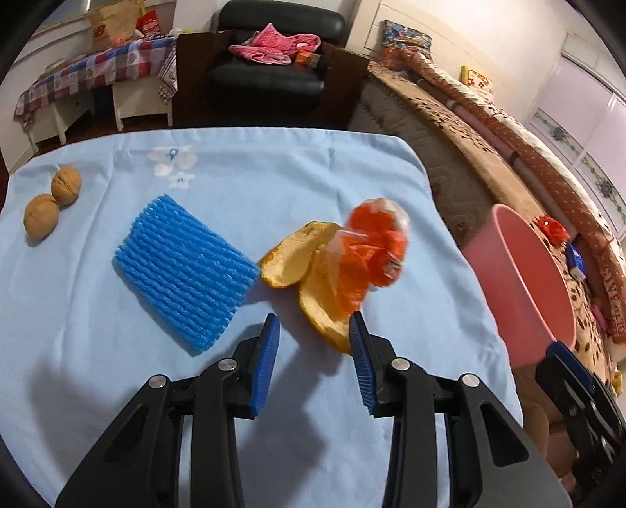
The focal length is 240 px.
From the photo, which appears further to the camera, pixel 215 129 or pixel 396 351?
pixel 215 129

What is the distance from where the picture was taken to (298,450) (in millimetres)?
94

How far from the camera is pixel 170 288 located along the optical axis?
110 mm

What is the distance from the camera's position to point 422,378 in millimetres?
67

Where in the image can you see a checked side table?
(94, 67)

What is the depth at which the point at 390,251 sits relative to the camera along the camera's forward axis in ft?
0.399

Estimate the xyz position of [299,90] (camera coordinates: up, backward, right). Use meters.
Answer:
(0.777, -0.922, -0.066)

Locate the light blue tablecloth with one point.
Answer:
[305, 164]

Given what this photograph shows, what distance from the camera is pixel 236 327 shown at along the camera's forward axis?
12.4 cm

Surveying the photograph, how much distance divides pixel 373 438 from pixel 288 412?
51mm

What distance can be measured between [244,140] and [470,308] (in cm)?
25.1

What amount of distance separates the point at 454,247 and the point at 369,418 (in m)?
0.171

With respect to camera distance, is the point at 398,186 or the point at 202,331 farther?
the point at 398,186

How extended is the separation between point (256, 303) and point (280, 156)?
13.6 cm

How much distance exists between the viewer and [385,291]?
165 millimetres

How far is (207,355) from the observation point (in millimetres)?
111

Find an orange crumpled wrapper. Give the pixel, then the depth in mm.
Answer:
(372, 250), 122 mm

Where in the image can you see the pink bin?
(528, 281)

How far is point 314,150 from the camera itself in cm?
21.9

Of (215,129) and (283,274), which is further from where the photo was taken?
(215,129)

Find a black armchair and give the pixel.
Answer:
(270, 70)

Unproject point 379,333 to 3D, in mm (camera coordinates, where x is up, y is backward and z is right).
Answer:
(-49, -145, 42)

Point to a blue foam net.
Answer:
(184,266)
